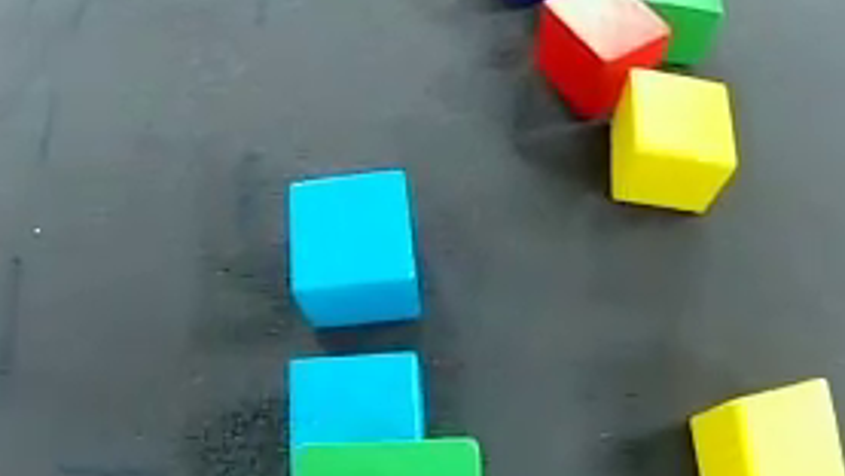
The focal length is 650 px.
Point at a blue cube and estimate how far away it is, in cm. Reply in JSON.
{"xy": [352, 260], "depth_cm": 15.4}
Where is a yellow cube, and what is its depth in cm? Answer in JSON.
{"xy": [767, 450], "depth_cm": 13.0}
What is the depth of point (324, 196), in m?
0.161
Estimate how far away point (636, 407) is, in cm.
16.6
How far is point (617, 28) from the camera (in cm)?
17.2
